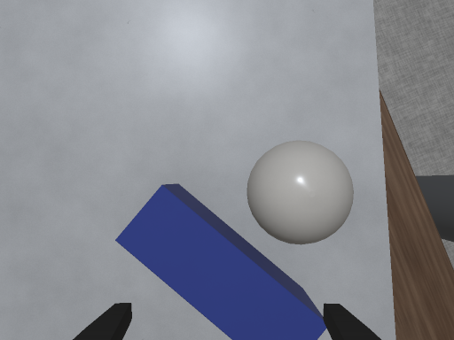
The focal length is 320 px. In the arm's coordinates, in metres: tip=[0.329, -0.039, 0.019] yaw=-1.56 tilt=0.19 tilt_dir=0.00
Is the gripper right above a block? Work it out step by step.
Block: at (218, 270)
Where the gripper would land: (227, 270)
Gap right in the picture: about -0.005 m
Gap up in the picture: about 0.000 m
Picture right, in the arm's axes = (cos(yaw), sin(yaw)) = (cos(-1.56), sin(-1.56)) = (0.011, -1.000)
Picture up, in the arm's axes = (-sin(yaw), cos(yaw)) = (1.000, 0.011)
Move = gap right * picture right + gap up * picture up = -0.005 * (0.011, -1.000) + 0.000 * (1.000, 0.011) = (0.000, 0.005) m
Target = tip + move = (0.329, -0.039) + (0.000, 0.005) = (0.329, -0.034) m
Length of the move = sqrt(0.000^2 + 0.005^2) = 0.005 m
Lined up (within 0.02 m)? 0.005 < 0.02, so yes
